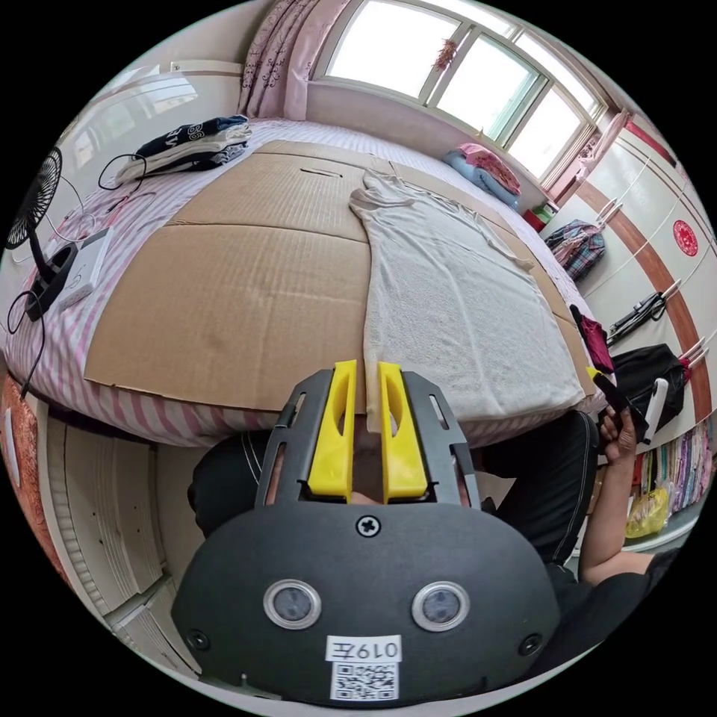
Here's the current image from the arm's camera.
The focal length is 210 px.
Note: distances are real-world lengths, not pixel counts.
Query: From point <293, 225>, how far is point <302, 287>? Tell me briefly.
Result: Estimated: 182 mm.
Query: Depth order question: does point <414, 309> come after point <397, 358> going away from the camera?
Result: Yes.
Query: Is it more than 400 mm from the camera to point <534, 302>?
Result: Yes.
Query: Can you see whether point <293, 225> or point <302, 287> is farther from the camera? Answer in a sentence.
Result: Point <293, 225> sits farther back.
